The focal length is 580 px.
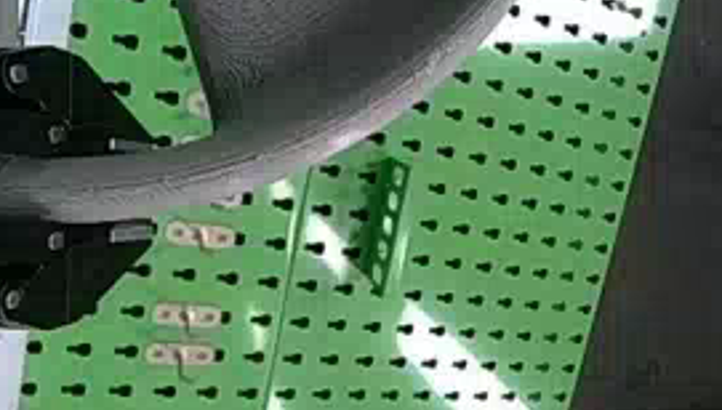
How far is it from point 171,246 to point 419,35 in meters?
0.591

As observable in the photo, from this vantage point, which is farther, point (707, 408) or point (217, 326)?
point (707, 408)

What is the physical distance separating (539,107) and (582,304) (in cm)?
32.2

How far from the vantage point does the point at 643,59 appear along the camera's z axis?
823mm

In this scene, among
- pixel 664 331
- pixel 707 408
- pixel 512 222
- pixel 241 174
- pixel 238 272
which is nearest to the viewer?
pixel 241 174

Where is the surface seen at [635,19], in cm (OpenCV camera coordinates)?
(39.6, -26.7, 80.4)

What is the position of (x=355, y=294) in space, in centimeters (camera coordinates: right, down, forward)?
(-0.6, 11.7, 76.0)

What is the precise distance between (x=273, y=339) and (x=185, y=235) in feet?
0.574

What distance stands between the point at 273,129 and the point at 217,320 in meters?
0.618

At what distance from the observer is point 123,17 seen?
607 mm

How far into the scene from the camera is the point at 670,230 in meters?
1.009

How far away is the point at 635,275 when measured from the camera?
1010mm

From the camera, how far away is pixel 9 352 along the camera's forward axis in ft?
1.845

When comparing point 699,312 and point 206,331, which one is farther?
point 699,312

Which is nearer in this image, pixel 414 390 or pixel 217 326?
pixel 217 326

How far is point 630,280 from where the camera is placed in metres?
1.008

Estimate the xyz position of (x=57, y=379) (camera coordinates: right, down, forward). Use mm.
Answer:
(-344, 198, 668)

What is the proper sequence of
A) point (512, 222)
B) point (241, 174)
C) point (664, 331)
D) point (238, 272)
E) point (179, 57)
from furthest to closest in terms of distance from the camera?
point (664, 331) → point (512, 222) → point (238, 272) → point (179, 57) → point (241, 174)

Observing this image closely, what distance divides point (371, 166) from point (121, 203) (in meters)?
0.612

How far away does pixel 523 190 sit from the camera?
0.806 meters

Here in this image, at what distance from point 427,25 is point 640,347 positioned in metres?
1.093

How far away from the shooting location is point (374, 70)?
5.33 inches

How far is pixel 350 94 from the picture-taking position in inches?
5.21
